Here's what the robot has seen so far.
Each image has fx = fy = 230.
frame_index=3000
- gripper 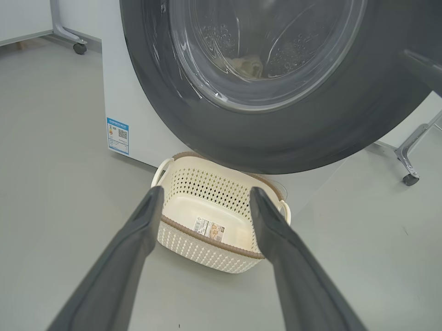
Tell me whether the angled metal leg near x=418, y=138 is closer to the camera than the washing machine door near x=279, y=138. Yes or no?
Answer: No
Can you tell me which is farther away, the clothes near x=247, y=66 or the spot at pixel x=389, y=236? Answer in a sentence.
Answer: Of the clothes near x=247, y=66 and the spot at pixel x=389, y=236, the camera is farther from the spot at pixel x=389, y=236.
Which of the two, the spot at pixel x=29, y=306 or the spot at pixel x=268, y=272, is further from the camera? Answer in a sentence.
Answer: Between the spot at pixel x=268, y=272 and the spot at pixel x=29, y=306, the one that lies farther from the camera is the spot at pixel x=268, y=272.
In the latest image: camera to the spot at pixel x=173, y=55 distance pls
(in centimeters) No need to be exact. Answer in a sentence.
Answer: As far as I can tell, the spot at pixel x=173, y=55 is 43cm from the camera.
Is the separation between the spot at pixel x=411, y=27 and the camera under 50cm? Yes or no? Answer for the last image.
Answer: Yes
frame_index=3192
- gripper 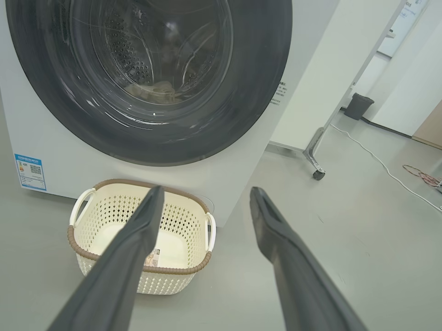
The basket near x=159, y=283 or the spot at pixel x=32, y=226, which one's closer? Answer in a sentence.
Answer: Of the spot at pixel x=32, y=226 and the basket near x=159, y=283, the lower depth value goes to the basket near x=159, y=283.
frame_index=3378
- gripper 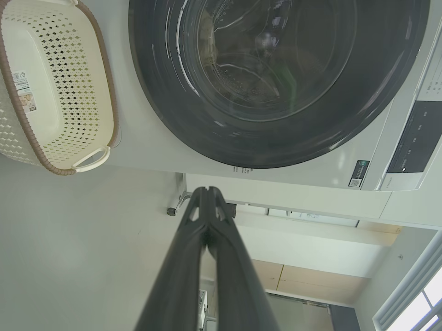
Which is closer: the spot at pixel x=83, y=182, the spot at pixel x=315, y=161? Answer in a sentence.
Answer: Checking the spot at pixel x=83, y=182 against the spot at pixel x=315, y=161, the one with less depth is the spot at pixel x=315, y=161.
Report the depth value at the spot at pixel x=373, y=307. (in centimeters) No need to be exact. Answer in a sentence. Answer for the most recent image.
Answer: The camera depth at the spot at pixel x=373, y=307 is 426cm.
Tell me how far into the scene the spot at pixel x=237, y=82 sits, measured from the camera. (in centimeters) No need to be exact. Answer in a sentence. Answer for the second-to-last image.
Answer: The range from the camera to the spot at pixel x=237, y=82 is 42cm.
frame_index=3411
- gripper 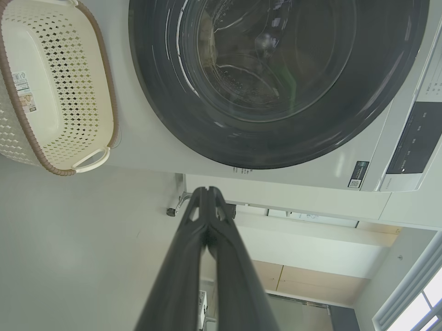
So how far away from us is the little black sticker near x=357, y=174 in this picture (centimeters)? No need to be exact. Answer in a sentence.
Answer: The little black sticker near x=357, y=174 lies at roughly 49cm from the camera.
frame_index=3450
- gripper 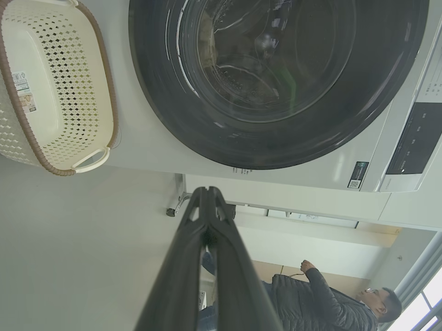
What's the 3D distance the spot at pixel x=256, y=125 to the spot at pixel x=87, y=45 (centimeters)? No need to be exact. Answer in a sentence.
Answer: Measured in 3D, the distance from the spot at pixel x=256, y=125 to the spot at pixel x=87, y=45 is 39cm.
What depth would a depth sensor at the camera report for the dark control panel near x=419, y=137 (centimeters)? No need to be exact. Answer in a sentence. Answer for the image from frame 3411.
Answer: The distance between the camera and the dark control panel near x=419, y=137 comes out to 43cm.
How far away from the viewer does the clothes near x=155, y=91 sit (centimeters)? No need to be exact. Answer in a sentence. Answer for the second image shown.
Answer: Along the camera's viewing axis, the clothes near x=155, y=91 are 50cm out.
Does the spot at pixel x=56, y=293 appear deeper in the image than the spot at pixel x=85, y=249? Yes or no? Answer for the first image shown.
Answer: No
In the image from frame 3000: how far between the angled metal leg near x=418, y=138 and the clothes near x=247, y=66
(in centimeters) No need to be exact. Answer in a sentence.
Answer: The angled metal leg near x=418, y=138 and the clothes near x=247, y=66 are 112cm apart.
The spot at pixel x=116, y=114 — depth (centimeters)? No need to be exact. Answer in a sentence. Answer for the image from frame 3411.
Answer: The distance from the camera to the spot at pixel x=116, y=114 is 51cm.
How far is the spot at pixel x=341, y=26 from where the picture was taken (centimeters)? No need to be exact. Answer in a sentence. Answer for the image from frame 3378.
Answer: The spot at pixel x=341, y=26 is at a depth of 39cm.
